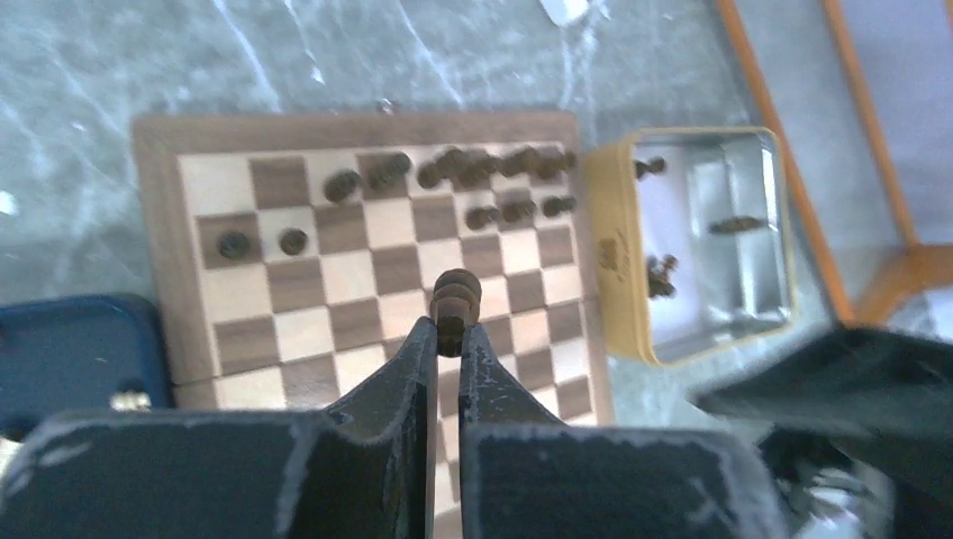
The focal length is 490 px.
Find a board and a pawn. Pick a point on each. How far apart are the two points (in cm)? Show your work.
Board: at (286, 325), depth ≈ 28.0 cm
Pawn: at (557, 204), depth ≈ 34.8 cm
Gap across the image ≈ 18.6 cm
Depth gap = 34.8 - 28.0 = 6.8 cm
Distance = √(gap across the image² + depth gap²) = √(18.6² + 6.8²) = 19.8 cm
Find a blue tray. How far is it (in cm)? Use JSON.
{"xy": [81, 343], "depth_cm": 25.6}
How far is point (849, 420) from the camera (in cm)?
16.8
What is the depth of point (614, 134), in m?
0.422
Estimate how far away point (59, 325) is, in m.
0.252
